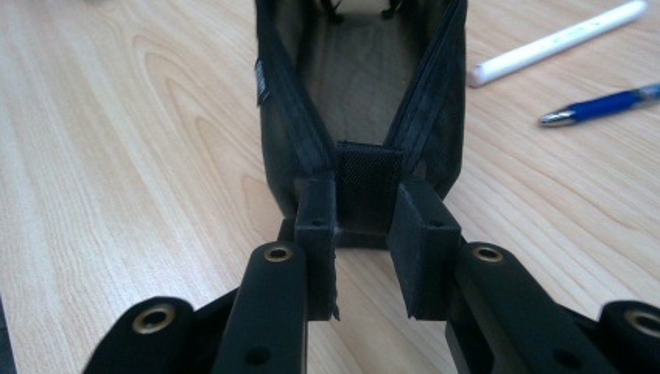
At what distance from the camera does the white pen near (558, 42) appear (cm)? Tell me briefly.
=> The z-distance from the camera to the white pen near (558, 42) is 22.1 centimetres.
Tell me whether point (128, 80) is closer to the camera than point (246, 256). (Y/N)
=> N
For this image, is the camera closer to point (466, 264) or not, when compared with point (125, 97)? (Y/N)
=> Y
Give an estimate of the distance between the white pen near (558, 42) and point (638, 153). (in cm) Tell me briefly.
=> Point (638, 153) lies at a distance from the white pen near (558, 42) of about 8.7 centimetres.
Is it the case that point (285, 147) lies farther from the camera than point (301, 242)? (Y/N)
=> Y
